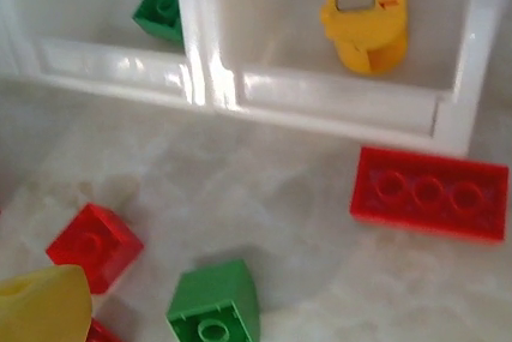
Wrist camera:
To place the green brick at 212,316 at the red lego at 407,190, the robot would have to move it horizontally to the right in the image.
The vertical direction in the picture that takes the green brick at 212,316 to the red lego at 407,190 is up.
